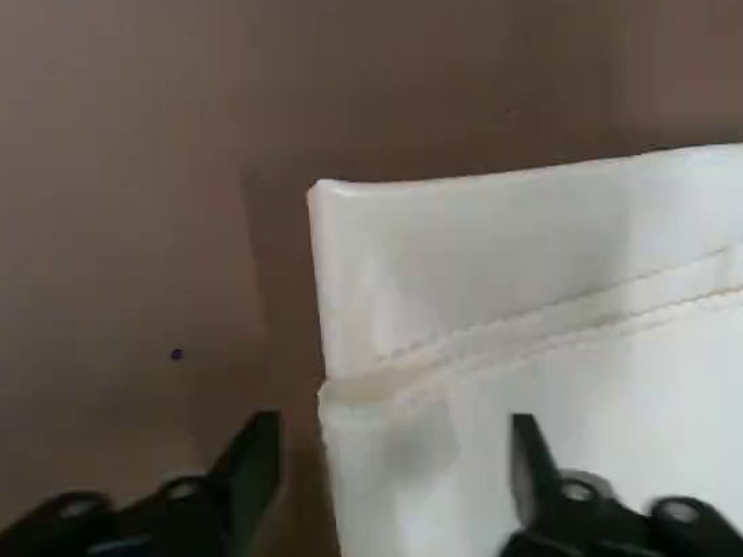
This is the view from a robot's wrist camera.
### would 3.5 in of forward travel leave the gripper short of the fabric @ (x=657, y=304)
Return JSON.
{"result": false}

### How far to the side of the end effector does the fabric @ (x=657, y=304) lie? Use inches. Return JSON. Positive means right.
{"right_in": 4.0}

